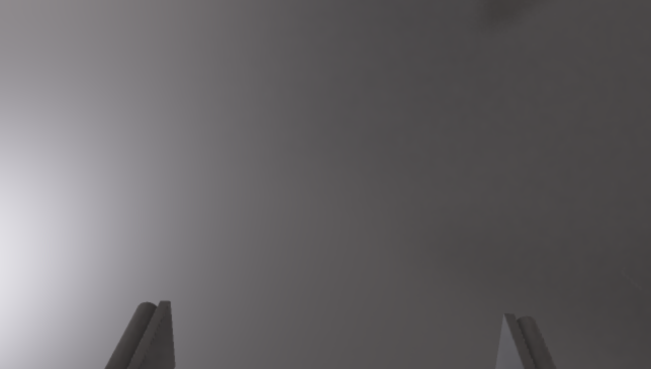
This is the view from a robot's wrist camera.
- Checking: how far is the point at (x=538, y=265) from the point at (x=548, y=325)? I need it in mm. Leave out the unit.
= 21
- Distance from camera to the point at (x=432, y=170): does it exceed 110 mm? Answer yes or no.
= Yes.
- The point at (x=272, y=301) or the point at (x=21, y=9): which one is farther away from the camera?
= point at (x=272, y=301)
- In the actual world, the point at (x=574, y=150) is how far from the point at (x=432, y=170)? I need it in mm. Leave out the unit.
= 38
